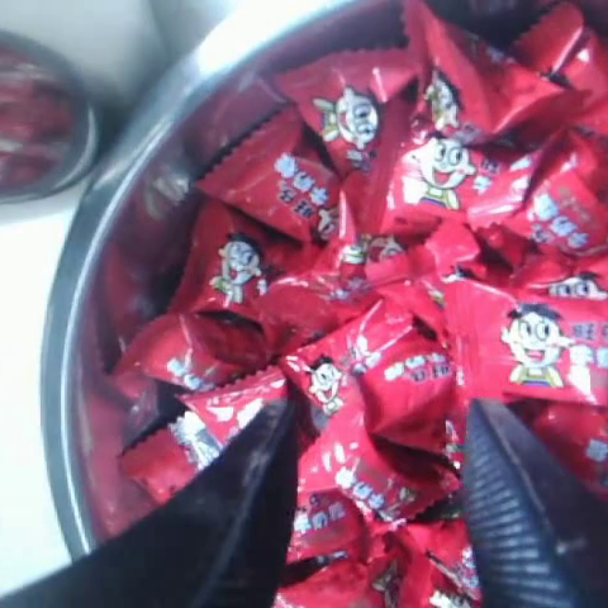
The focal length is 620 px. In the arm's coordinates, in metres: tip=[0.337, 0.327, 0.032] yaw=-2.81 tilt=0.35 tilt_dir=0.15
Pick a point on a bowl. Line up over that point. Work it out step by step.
Bowl: at (127, 241)
Where the gripper would land: (417, 388)
Offset right in the image: about -0.067 m
Offset up in the image: about 0.030 m
Image right, in the arm's axes = (cos(yaw), sin(yaw)) = (cos(-2.81), sin(-2.81)) = (-0.946, -0.326)
Image up, in the arm's axes = (-sin(yaw), cos(yaw)) = (0.326, -0.946)
Move = offset right * image right + offset up * image up = -0.067 * (-0.946, -0.326) + 0.030 * (0.326, -0.946) = (0.073, -0.007) m
Target = tip + move = (0.337, 0.327) + (0.073, -0.007) = (0.410, 0.320) m
Distance to move = sqrt(0.073^2 + (-0.007)^2) = 0.073 m
Lined up before moving (within 0.02 m)? 0.073 >= 0.02, so no
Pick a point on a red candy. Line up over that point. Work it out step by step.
Red candy: at (274, 176)
Where the gripper would land: (417, 388)
Offset right in the image: about -0.036 m
Offset up in the image: about 0.046 m
Image right, in the arm's axes = (cos(yaw), sin(yaw)) = (cos(-2.81), sin(-2.81)) = (-0.946, -0.326)
Image up, in the arm's axes = (-sin(yaw), cos(yaw)) = (0.326, -0.946)
Move = offset right * image right + offset up * image up = -0.036 * (-0.946, -0.326) + 0.046 * (0.326, -0.946) = (0.049, -0.032) m
Target = tip + move = (0.337, 0.327) + (0.049, -0.032) = (0.386, 0.295) m
Distance to move = sqrt(0.049^2 + (-0.032)^2) = 0.059 m
Lined up before moving (within 0.02 m)? 0.059 >= 0.02, so no
